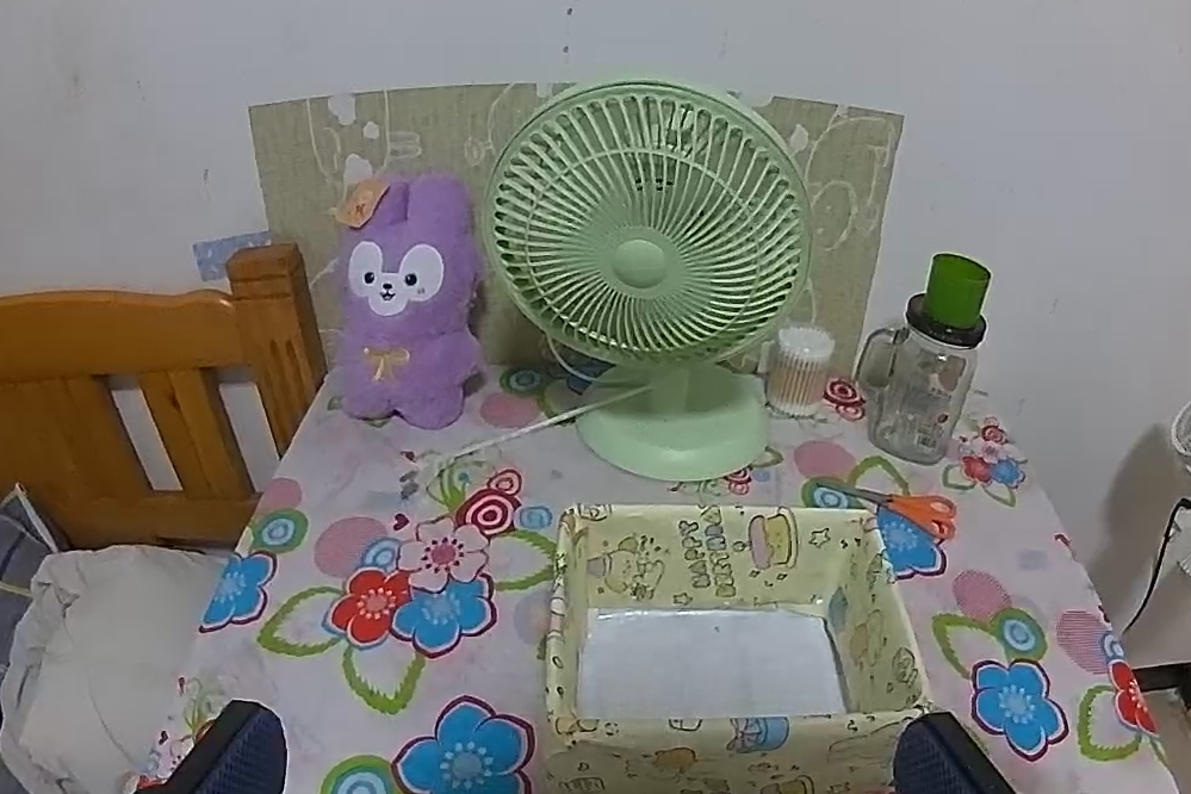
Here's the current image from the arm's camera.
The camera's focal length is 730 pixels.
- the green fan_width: 21.1 centimetres.
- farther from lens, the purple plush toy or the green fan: The purple plush toy.
